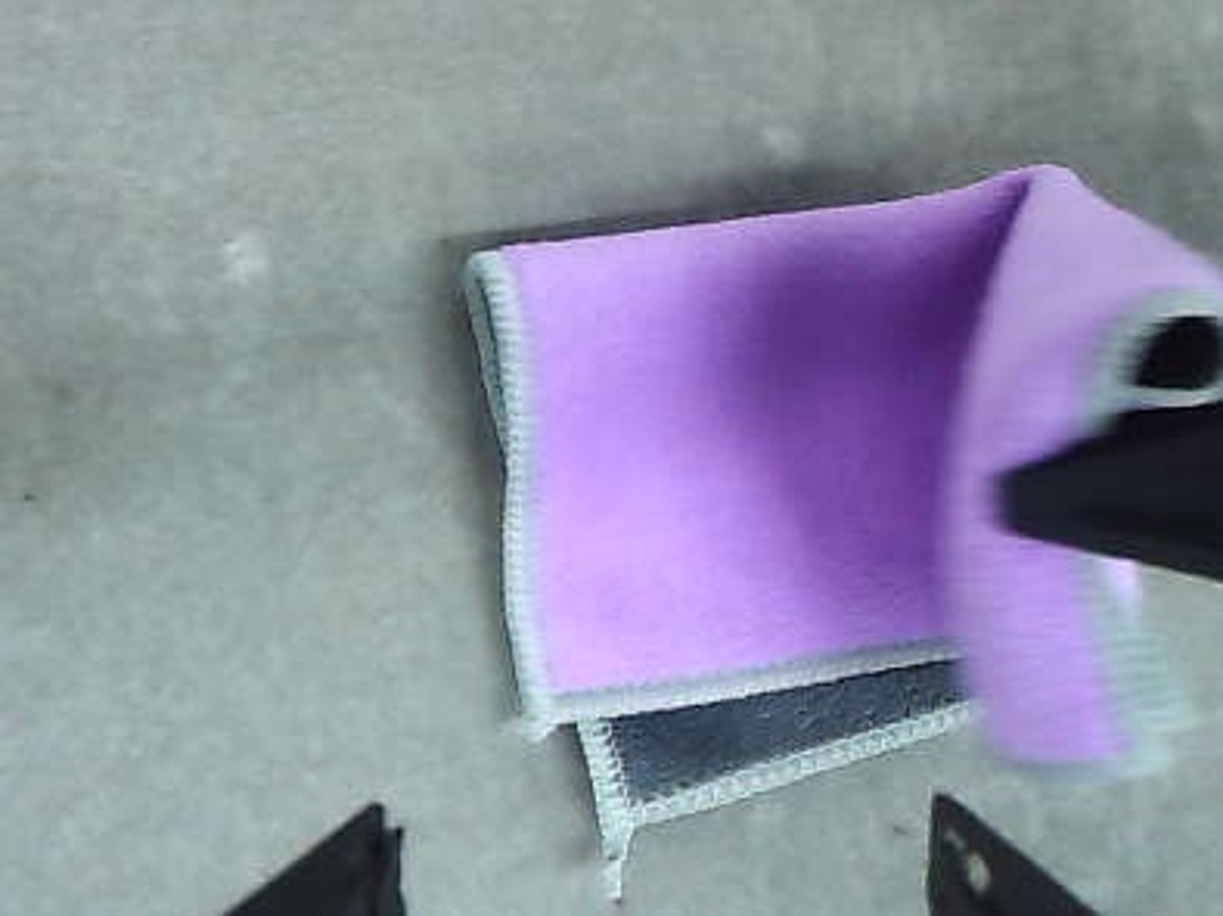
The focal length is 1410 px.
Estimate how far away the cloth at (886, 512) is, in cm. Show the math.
Actual size ≈ 12.0 cm
Edges: (842, 208), (919, 740)
Size in the image = √((919 - 842)² + (740 - 208)²) = 538 px
Depth = focal length × actual size / size in the image = 1410 × 12.0 / 538 = 31.4 cm
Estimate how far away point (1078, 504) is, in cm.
21.9
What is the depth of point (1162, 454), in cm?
20.9
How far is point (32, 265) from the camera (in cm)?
26.8
